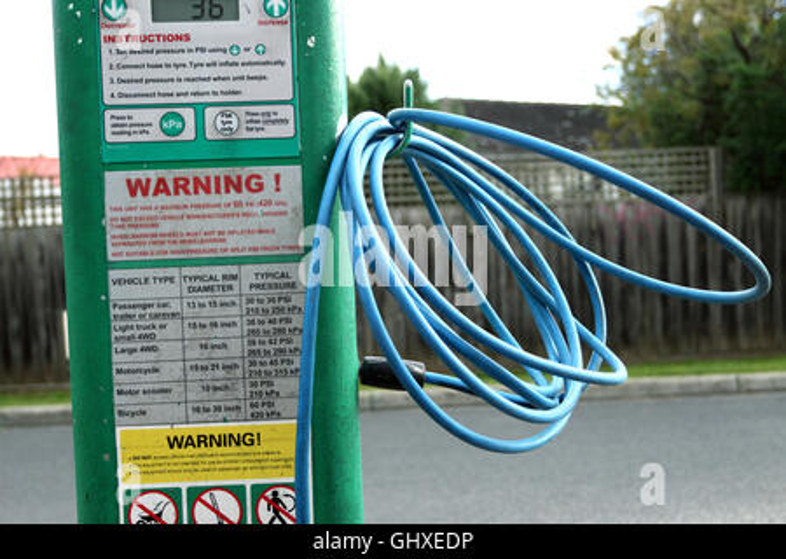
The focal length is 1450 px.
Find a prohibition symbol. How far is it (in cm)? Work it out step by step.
Pixel: (217, 507)
Endpoints: (191, 509), (241, 507)
Span in the image = sqrt((241 - 191)**2 + (509 - 507)**2) = 50 px
Physical span ~ 7.0 cm
Distance = focal length * physical span / span in the image = 1450 * 7.0 / 50 = 203.0 cm
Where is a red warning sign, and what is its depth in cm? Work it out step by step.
Pixel: (203, 212)
Endpoints: (107, 217), (301, 208)
Span in the image = sqrt((301 - 107)**2 + (217 - 208)**2) = 194 px
Physical span ~ 26.1 cm
Distance = focal length * physical span / span in the image = 1450 * 26.1 / 194 = 195.1 cm
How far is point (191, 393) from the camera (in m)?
1.980
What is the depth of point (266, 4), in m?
1.955
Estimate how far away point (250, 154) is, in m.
1.959
